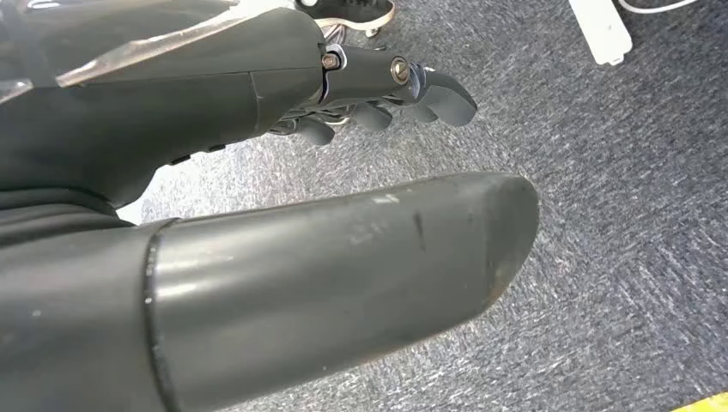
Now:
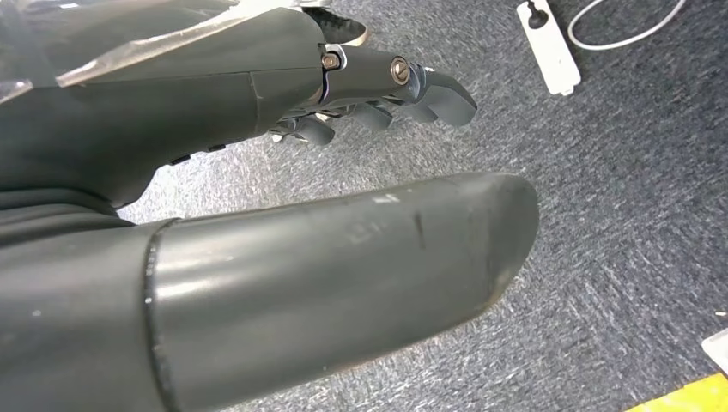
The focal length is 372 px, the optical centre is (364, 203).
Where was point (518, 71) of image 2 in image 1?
[560, 42]
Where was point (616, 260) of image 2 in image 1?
[676, 241]
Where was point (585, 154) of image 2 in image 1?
[638, 127]
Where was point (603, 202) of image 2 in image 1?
[659, 178]
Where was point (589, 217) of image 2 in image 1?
[643, 195]
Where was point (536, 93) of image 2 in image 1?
[581, 64]
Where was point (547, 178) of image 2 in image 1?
[593, 155]
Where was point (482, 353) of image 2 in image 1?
[523, 340]
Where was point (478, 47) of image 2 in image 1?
[514, 19]
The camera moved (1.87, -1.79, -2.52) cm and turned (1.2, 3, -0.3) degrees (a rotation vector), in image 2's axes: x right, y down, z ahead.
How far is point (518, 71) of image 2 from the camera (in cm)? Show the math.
Match in image 1: (560, 42)
Lens distortion: small
Corrected for the turn = (560, 42) rotated by (-1.2, -3, 0.3) degrees = (535, 56)
Parallax in x = 535 - 518 = 17 px
Pixels from centre = 535 - 364 = 171 px
Depth = (focal length × move right - pixels from centre × move ahead) / parallax = (372 × 1.87 - 171 × (-2.52)) / 17 = (695.64 - (-430.92)) / 17 = 1126.56 / 17 = 66.3 cm
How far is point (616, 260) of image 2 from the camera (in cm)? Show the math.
Match in image 1: (676, 241)
Lens distortion: small
Corrected for the turn = (676, 241) rotated by (-1.2, -3, 0.3) degrees = (645, 249)
Parallax in x = 645 - 616 = 29 px
Pixels from centre = 645 - 364 = 281 px
Depth = (focal length × move right - pixels from centre × move ahead) / parallax = (372 × 1.87 - 281 × (-2.52)) / 29 = (695.64 - (-708.12)) / 29 = 1403.76 / 29 = 48.4 cm
